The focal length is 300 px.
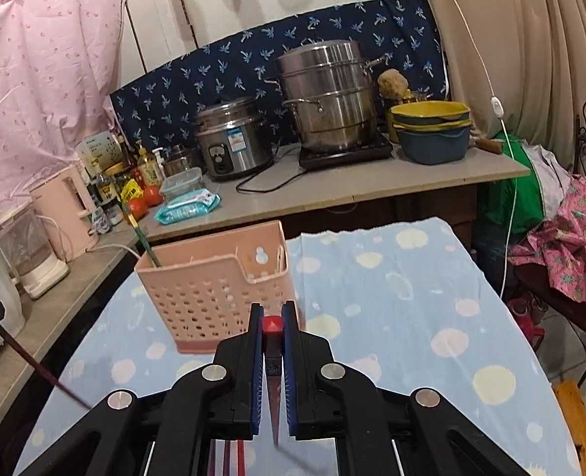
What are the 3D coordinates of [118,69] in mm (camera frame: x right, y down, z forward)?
(-834, -827, 1140)

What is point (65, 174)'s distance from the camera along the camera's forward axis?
646 mm

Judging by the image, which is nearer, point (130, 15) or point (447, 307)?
point (447, 307)

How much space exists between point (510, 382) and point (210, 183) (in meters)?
1.043

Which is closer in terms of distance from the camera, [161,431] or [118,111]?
[161,431]

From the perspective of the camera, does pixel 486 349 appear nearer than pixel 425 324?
Yes

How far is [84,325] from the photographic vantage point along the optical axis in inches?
20.43

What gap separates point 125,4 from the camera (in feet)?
3.193

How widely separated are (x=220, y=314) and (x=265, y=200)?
45.7 cm

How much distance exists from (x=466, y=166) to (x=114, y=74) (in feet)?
4.912

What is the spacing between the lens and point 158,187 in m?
1.005

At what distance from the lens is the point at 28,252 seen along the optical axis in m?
0.569

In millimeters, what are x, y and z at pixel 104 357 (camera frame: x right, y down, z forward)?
(-304, 197, 400)

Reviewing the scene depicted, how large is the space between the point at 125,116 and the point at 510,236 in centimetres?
161.8

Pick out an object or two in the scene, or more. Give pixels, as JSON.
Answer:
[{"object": "red chopstick", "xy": [272, 325]}]

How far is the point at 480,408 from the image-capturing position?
0.231 meters

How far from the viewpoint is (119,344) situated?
42.3 cm

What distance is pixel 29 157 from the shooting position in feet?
2.300
